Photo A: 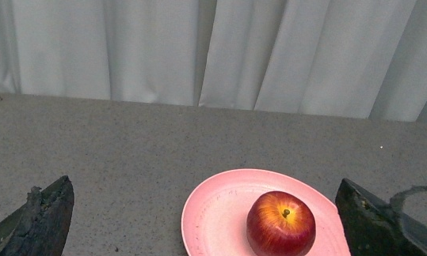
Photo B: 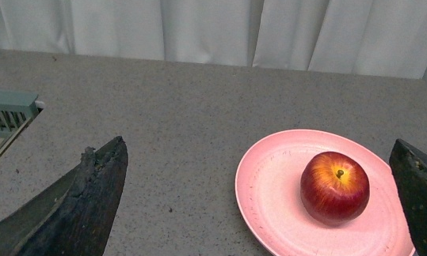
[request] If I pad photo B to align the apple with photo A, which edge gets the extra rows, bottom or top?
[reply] top
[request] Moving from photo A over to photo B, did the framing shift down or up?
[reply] down
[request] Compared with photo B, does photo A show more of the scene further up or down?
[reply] up
